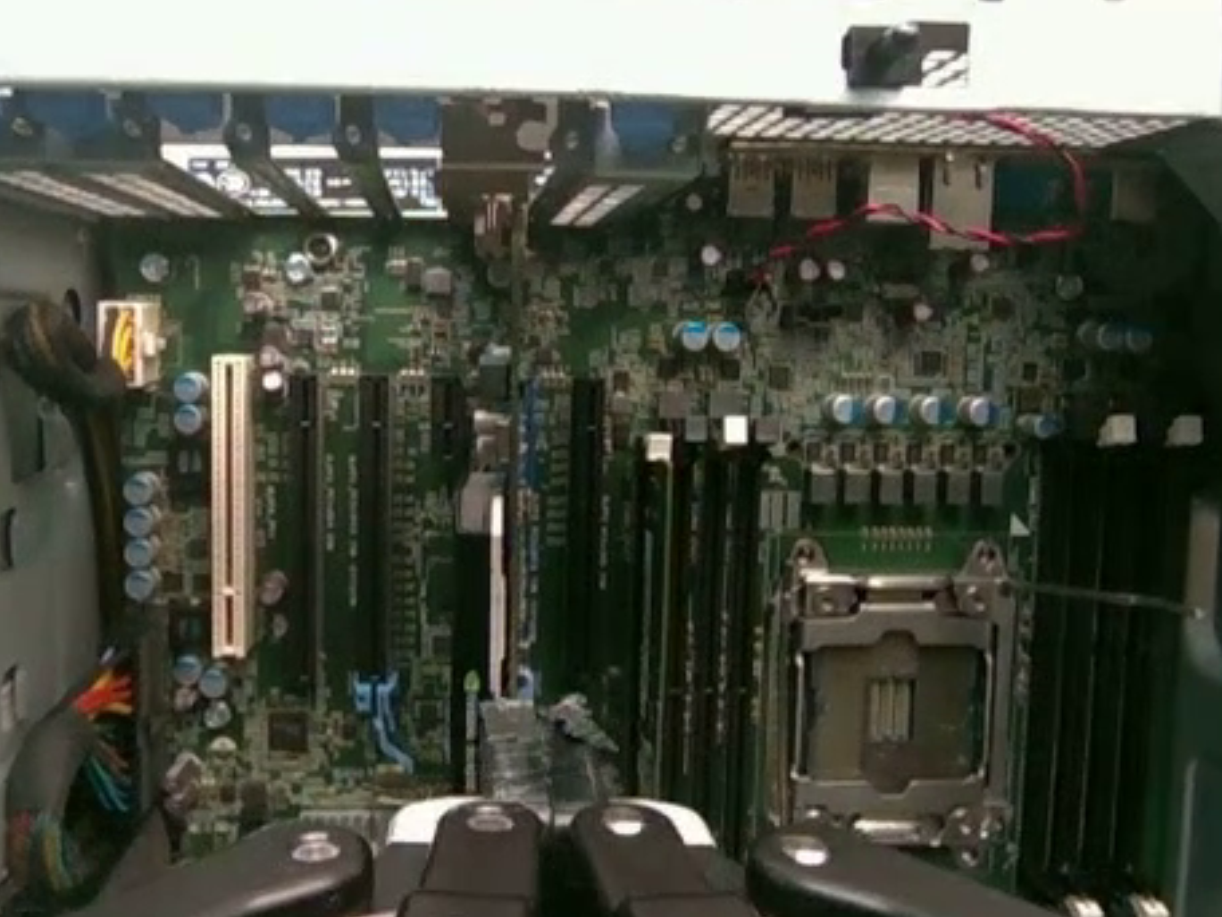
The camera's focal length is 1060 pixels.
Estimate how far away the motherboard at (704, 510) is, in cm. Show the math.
Real size ≈ 27.3 cm
Opposite edges: (124, 494), (1040, 520)
Apparent size = √((1040 - 124)² + (520 - 494)²) = 916 px
Depth = focal length × real size / apparent size = 1060 × 27.3 / 916 = 31.6 cm
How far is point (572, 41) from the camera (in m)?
0.16
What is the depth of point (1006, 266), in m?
0.31
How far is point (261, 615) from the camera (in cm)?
31.0
